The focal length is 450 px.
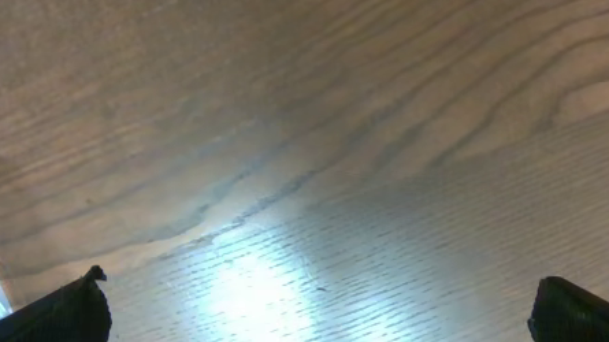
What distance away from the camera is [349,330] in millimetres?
307

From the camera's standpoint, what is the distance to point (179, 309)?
0.306m

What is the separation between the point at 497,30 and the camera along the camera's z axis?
0.246 metres

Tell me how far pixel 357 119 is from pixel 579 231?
0.162 meters

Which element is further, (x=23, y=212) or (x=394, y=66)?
(x=23, y=212)

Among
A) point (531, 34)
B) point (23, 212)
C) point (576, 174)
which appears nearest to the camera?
point (531, 34)

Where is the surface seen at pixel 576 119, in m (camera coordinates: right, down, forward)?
(0.164, -0.031, 0.259)

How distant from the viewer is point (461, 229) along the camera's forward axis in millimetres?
283

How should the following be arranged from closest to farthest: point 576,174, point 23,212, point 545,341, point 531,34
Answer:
point 545,341
point 531,34
point 576,174
point 23,212

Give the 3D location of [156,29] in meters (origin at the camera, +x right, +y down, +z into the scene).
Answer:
(-0.085, -0.081, 0.253)

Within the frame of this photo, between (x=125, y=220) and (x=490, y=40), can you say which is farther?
(x=125, y=220)

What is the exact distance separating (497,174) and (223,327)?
8.14 inches

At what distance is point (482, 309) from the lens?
299 millimetres

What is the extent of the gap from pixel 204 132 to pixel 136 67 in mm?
54

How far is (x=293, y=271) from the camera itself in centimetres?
29.5

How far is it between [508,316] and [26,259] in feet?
1.064

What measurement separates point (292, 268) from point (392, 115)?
4.66 inches

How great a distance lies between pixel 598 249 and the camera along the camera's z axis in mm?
284

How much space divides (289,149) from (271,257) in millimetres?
74

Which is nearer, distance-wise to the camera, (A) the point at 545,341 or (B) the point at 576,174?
(A) the point at 545,341

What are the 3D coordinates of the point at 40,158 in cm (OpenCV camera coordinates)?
(-16.4, -0.8, 27.9)

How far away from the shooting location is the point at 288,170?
0.275 metres

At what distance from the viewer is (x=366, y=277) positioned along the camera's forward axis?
295 millimetres
